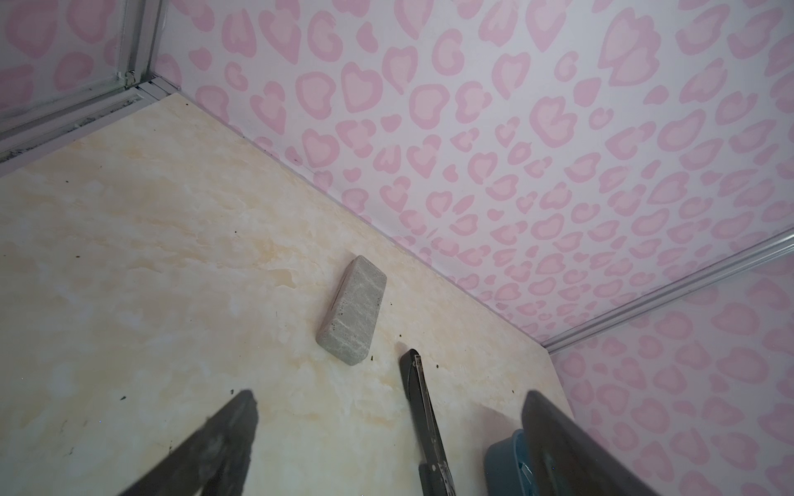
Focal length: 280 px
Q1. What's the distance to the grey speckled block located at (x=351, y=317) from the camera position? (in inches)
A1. ~15.1 in

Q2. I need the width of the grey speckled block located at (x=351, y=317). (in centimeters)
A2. ~6.9 cm

